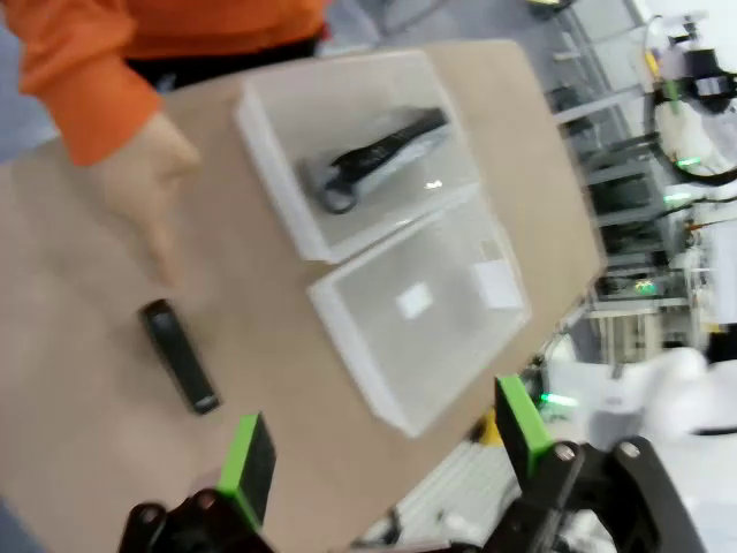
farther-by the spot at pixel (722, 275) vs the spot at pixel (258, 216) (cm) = 125.8
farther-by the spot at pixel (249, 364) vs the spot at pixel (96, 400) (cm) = 9.8
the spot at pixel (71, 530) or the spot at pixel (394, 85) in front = spot at pixel (71, 530)
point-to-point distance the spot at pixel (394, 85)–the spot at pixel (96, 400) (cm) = 56.9
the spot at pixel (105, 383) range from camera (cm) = 34.6
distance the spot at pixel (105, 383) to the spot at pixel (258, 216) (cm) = 24.6
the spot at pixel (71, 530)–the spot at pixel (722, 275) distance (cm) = 268.1
